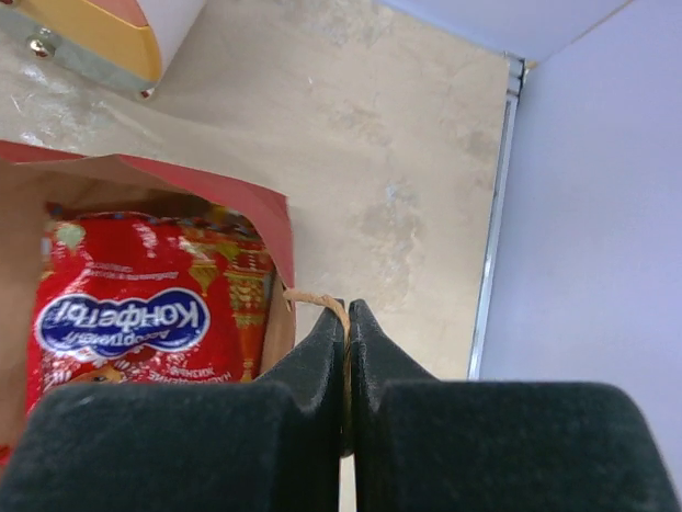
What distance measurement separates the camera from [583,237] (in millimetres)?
502

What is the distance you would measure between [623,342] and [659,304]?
0.05 meters

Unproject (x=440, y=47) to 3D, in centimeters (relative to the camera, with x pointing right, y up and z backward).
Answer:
(14.2, 29.8, -61.1)

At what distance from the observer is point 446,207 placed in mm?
588

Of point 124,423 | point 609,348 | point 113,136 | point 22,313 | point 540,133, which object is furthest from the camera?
point 540,133

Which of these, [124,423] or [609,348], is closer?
[124,423]

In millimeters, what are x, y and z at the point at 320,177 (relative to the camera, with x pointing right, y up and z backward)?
(-25, 98, -538)

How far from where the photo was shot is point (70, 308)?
1.084 ft

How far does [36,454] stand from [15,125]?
538 millimetres

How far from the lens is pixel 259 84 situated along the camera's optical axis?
526 millimetres

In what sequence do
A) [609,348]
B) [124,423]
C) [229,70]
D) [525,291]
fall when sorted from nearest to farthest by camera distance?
[124,423], [609,348], [229,70], [525,291]

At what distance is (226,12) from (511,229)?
1.567ft

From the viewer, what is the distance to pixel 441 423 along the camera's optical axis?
0.03m

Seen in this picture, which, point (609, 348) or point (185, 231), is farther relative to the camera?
point (609, 348)

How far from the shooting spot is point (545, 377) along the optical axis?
503 mm

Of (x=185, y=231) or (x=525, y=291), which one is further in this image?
(x=525, y=291)

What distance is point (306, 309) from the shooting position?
0.52 m

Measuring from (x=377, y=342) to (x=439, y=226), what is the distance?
500 mm

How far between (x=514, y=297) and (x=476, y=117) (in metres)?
0.26

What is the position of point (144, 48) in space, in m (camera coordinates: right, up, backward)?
(-0.156, 0.165, -0.343)

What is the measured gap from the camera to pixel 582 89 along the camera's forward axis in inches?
22.16

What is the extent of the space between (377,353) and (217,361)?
30.7 centimetres

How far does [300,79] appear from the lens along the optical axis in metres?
0.54
